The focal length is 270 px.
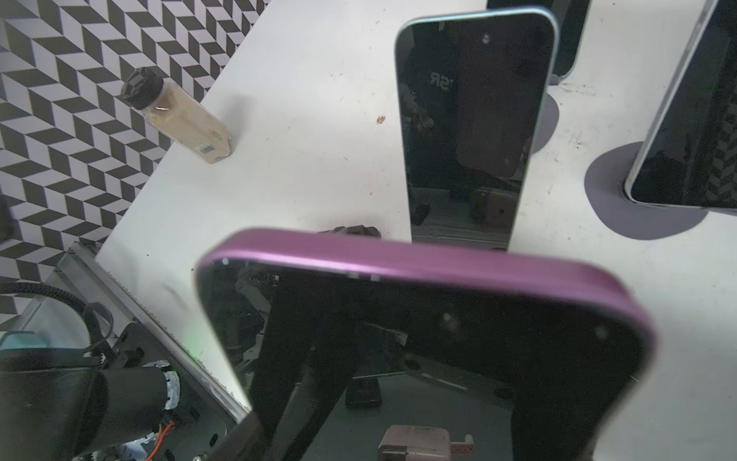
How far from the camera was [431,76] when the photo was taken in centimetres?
11.8

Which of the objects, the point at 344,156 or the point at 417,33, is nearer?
the point at 417,33

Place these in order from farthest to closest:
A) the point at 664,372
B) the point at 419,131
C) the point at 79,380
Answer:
the point at 79,380, the point at 664,372, the point at 419,131

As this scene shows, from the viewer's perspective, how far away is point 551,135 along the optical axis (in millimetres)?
241

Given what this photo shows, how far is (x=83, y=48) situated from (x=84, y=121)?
85 mm

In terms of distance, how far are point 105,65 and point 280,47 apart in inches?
9.22

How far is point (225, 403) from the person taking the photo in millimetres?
271

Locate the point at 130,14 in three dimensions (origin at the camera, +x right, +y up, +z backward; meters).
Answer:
(-0.329, 0.281, -0.412)

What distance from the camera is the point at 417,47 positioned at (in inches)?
4.50

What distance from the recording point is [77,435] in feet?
0.73

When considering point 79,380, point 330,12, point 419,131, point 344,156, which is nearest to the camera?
point 419,131

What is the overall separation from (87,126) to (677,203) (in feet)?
2.13

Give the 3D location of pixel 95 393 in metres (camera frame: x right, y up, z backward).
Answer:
(-0.229, -0.129, -0.239)

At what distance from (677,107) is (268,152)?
0.38m

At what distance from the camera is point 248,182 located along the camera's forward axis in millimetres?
363

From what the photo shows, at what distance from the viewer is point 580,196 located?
0.706 feet

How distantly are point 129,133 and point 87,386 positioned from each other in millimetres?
369

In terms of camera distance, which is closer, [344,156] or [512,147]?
[512,147]

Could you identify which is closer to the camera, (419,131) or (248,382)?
(248,382)

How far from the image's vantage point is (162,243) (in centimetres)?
38.1

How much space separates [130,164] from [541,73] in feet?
1.88

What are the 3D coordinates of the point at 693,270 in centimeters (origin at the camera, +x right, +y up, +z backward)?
(23.8, -2.6, -17.2)

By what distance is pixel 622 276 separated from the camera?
0.19 m
